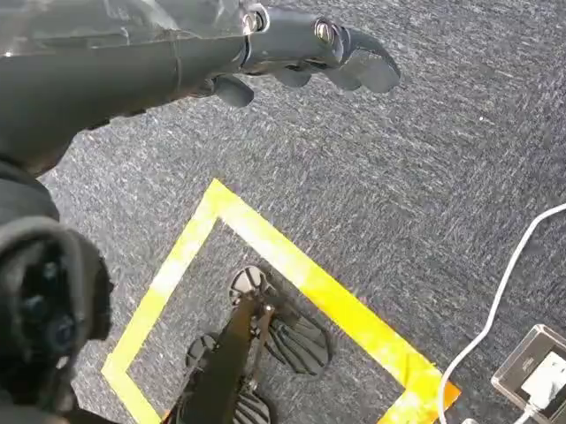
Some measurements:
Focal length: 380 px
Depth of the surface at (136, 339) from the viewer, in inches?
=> About 40.5 in
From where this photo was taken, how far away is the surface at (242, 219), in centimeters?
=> About 88.5 cm
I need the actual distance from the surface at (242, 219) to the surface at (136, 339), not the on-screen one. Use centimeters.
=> About 46.1 cm
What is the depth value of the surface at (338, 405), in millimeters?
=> About 790 mm
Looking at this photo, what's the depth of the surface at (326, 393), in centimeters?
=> About 80.0 cm
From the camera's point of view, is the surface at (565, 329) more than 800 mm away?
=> No
